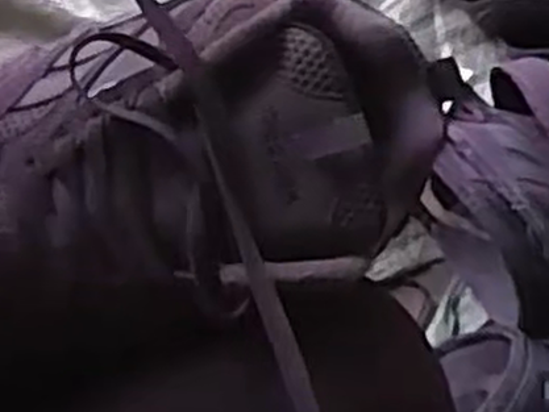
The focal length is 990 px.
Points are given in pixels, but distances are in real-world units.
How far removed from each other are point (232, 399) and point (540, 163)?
374 millimetres

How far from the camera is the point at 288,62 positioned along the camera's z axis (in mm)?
352

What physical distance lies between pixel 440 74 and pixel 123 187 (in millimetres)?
127

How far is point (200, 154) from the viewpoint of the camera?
34.3 centimetres

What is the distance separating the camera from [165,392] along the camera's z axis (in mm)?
373

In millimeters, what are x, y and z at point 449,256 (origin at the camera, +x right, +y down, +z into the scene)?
(139, 40, 814)

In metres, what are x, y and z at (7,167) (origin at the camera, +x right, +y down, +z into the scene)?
(-0.099, -0.014, 0.359)

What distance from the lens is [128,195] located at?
0.35 metres

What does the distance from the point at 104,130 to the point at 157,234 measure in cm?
4.2

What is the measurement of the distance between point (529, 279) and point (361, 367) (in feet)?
1.13

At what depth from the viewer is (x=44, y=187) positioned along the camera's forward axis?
0.35 metres

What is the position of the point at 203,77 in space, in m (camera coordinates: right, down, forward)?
(-0.025, -0.044, 0.338)

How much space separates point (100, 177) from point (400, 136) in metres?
0.12

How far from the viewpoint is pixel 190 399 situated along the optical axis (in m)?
0.37

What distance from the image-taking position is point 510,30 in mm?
806

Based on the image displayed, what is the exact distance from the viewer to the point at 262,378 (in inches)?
14.43

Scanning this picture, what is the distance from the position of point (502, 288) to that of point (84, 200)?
519 millimetres

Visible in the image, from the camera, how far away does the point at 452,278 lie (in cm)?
81.2
